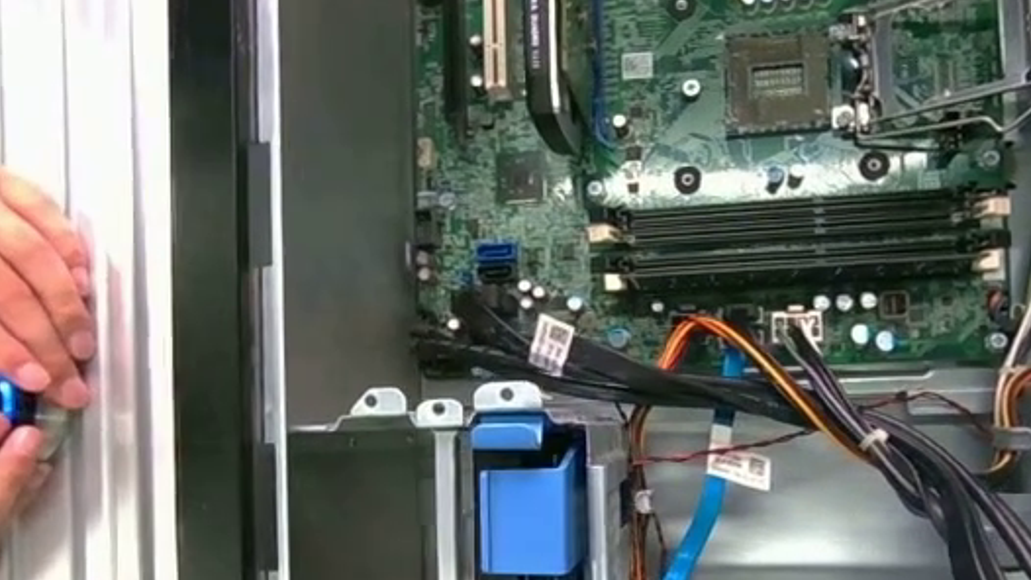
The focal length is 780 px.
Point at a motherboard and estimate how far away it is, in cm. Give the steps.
Pixel: (732, 124)
Endpoints: (418, 148), (1008, 148)
Span in the image = 1008 - 418 = 590 px
Real span ≈ 24.4 cm
Depth = focal length * real span / span in the image = 780 * 24.4 / 590 = 32.3 cm
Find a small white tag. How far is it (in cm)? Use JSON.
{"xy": [553, 339], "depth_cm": 26.4}
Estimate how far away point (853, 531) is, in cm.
33.1
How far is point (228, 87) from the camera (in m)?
0.19
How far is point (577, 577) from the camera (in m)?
0.20
